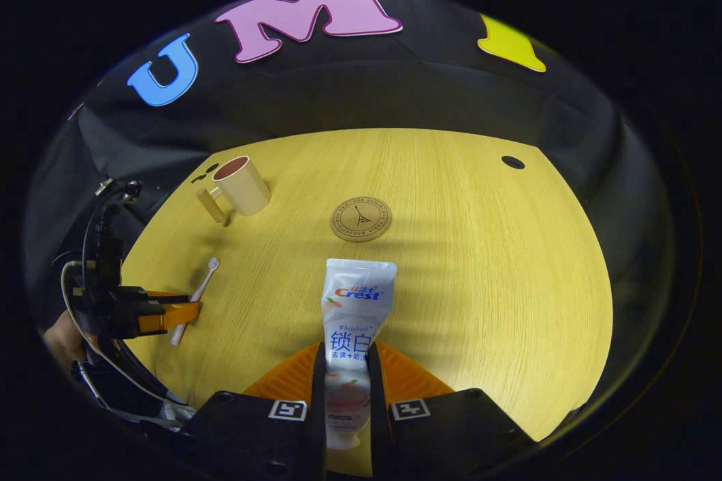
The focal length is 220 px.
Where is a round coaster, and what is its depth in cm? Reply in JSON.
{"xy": [363, 215], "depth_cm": 33.3}
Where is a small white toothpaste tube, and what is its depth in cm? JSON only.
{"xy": [360, 279], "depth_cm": 14.0}
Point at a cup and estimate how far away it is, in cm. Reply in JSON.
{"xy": [236, 177], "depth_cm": 31.8}
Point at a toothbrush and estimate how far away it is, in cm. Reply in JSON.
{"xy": [211, 262], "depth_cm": 32.3}
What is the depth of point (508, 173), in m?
0.334
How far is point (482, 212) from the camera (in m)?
0.292
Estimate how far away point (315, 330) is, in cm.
24.2
